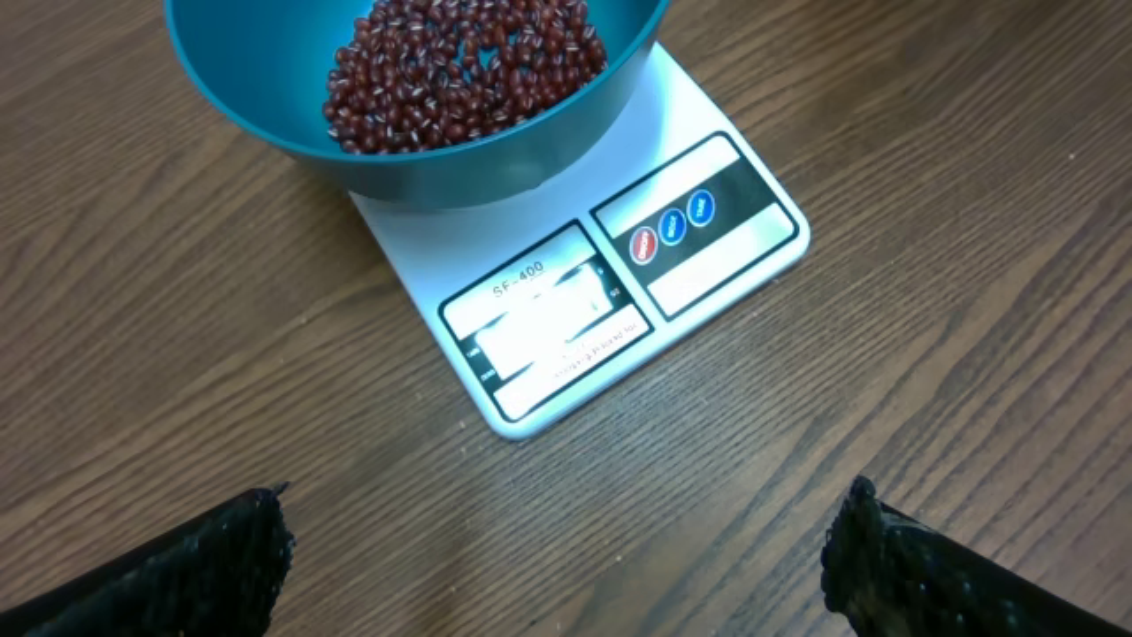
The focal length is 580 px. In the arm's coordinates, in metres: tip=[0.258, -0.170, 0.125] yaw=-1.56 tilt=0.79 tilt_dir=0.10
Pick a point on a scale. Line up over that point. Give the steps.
Scale: pixel (563, 276)
Spot straight below the gripper: (594, 522)
Error right in the image ~ -0.011 m
Error up in the image ~ 0.093 m
Image right, in the arm's axes = (cos(yaw), sin(yaw)) = (cos(-1.56), sin(-1.56)) = (0.011, -1.000)
Image up, in the arm's axes = (-sin(yaw), cos(yaw)) = (1.000, 0.011)
Move = error right * image right + error up * image up = -0.011 * (0.011, -1.000) + 0.093 * (1.000, 0.011) = (0.093, 0.012) m
New position = tip + move = (0.258, -0.170) + (0.093, 0.012) = (0.351, -0.158) m
Distance to move = sqrt(0.093**2 + 0.012**2) = 0.094 m
Lined up before the move (within 0.02 m)? 0.094 >= 0.02, so no
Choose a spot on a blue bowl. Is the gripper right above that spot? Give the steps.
Blue bowl: pixel (257, 45)
Spot straight below the gripper: (594, 522)
Error right in the image ~ -0.121 m
Error up in the image ~ 0.166 m
Image right, in the arm's axes = (cos(yaw), sin(yaw)) = (cos(-1.56), sin(-1.56)) = (0.011, -1.000)
Image up, in the arm's axes = (-sin(yaw), cos(yaw)) = (1.000, 0.011)
Move = error right * image right + error up * image up = -0.121 * (0.011, -1.000) + 0.166 * (1.000, 0.011) = (0.165, 0.123) m
New position = tip + move = (0.258, -0.170) + (0.165, 0.123) = (0.423, -0.047) m
Distance to move = sqrt(0.165**2 + 0.123**2) = 0.206 m
Lined up (within 0.02 m)? 0.206 >= 0.02, so no
